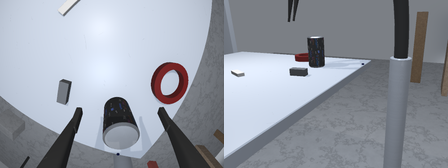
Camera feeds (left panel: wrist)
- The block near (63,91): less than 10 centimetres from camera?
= No.
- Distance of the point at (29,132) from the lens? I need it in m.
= 1.321
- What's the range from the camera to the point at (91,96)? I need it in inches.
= 11.1
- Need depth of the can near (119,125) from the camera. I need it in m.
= 0.168
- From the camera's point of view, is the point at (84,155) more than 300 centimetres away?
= No.
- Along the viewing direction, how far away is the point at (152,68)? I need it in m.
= 0.269
